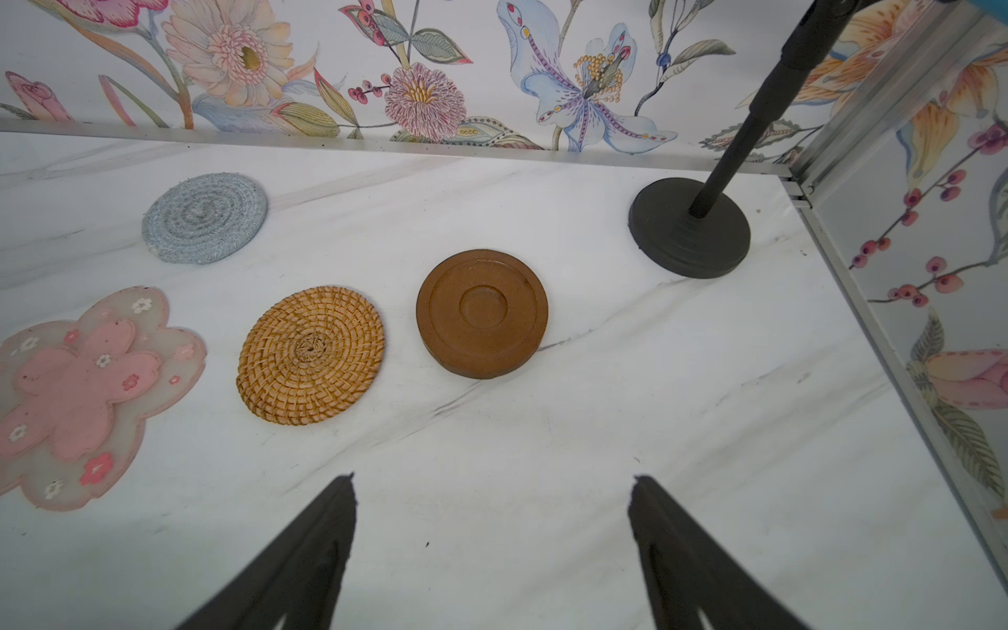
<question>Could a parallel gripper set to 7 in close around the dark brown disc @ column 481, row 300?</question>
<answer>Yes.</answer>
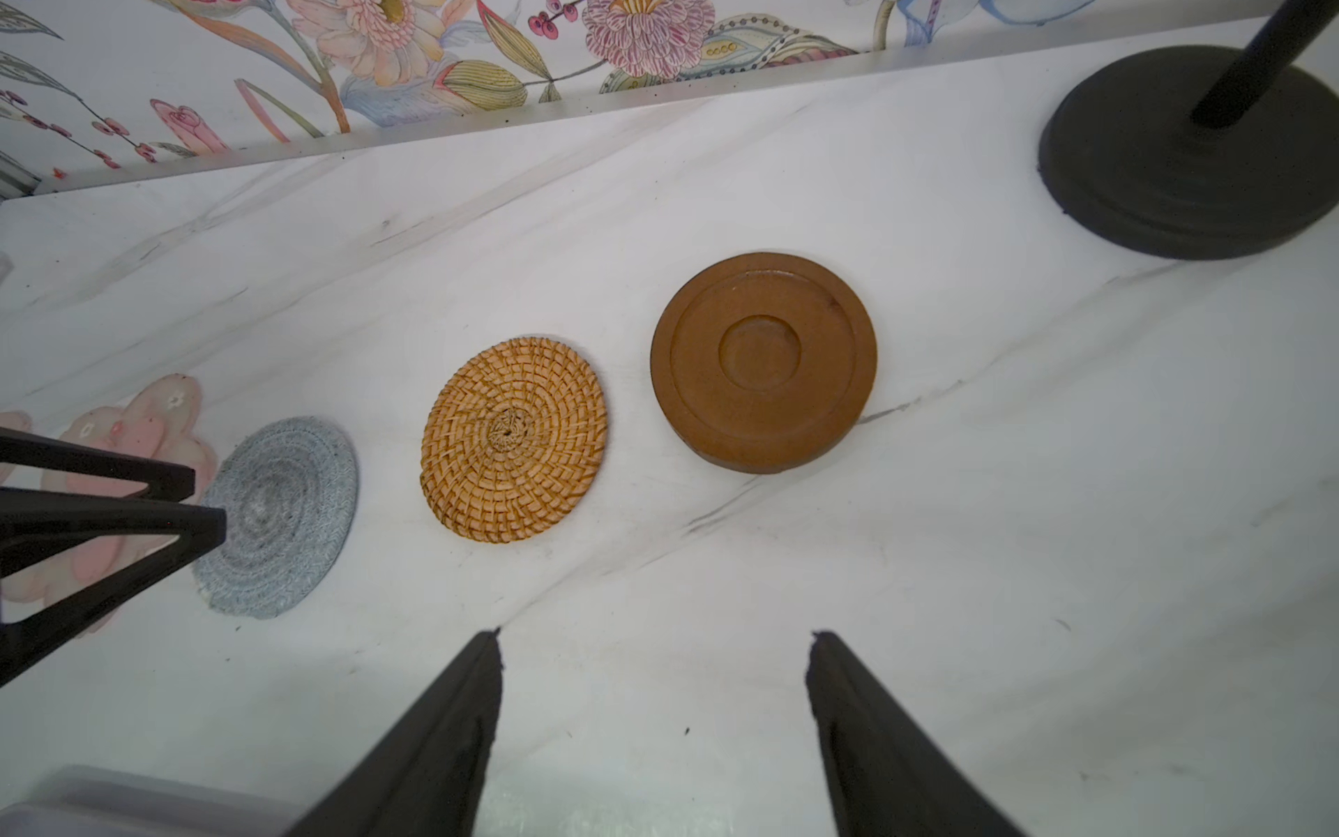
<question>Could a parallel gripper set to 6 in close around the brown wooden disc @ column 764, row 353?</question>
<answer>Yes.</answer>
